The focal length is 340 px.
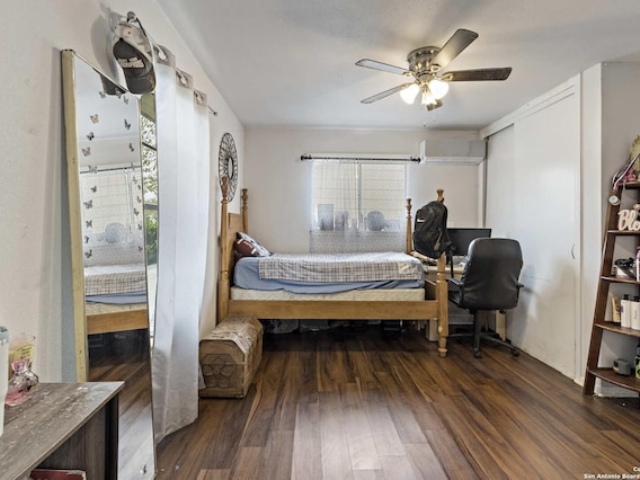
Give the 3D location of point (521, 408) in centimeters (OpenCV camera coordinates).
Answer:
(132, 110, 225)

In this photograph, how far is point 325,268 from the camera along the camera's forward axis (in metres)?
3.12

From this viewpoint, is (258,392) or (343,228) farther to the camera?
(343,228)

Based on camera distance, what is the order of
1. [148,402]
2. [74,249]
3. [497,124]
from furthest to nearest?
[497,124] > [148,402] > [74,249]

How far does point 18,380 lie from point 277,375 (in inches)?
80.2

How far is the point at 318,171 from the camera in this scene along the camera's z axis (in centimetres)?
436

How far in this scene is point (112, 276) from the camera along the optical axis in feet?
4.43

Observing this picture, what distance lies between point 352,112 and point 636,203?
2507mm

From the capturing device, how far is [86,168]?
1.23 meters

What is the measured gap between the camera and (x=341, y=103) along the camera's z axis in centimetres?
336

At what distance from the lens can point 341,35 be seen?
2123 millimetres

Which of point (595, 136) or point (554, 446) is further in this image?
point (595, 136)

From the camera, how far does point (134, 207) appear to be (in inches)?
60.2

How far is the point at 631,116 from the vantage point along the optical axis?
2.47 m

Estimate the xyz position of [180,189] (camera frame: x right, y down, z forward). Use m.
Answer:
(-0.81, -0.29, 1.98)

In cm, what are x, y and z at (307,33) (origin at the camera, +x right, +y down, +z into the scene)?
(-8, -127, 210)

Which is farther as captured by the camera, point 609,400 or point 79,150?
point 609,400

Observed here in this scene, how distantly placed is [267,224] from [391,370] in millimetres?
2354

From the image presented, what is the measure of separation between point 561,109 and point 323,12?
226cm

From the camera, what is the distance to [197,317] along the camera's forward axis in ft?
7.06

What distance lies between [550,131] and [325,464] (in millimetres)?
3201

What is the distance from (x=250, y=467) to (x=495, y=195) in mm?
3833

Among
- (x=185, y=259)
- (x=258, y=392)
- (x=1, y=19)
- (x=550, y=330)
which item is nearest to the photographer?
(x=1, y=19)
